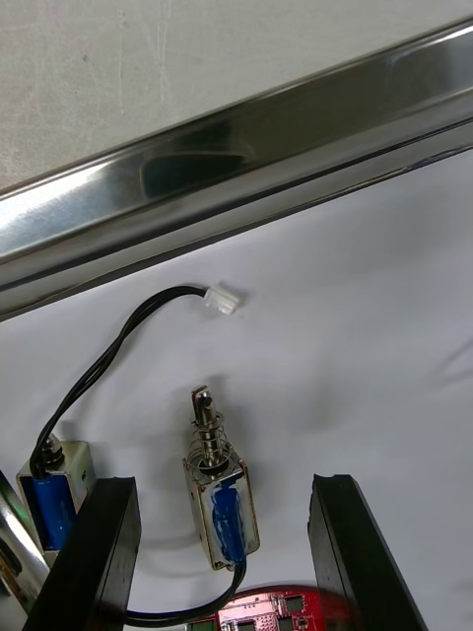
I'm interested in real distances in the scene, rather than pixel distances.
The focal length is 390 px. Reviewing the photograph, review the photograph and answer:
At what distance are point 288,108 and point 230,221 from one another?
3.2 cm

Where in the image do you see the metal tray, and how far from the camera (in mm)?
[245, 167], 69 mm

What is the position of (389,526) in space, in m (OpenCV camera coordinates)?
(0.056, 0.076, 0.132)

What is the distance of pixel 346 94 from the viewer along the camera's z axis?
0.218ft

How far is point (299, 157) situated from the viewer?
0.070 m

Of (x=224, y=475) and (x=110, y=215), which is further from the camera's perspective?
(x=224, y=475)

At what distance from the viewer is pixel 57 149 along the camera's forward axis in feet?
0.312

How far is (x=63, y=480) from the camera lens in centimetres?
10.4

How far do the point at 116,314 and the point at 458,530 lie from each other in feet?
0.454

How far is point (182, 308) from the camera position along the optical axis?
0.106 meters

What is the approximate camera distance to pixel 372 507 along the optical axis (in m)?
0.129

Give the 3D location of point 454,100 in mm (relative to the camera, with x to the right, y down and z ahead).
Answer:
(41, -37, 69)

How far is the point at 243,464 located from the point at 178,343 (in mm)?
39

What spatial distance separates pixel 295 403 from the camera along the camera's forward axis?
0.116 meters

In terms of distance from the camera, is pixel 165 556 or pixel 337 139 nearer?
pixel 337 139

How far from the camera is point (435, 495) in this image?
0.424ft

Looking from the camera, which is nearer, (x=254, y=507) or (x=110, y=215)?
(x=110, y=215)

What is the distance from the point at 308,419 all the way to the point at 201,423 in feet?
0.111
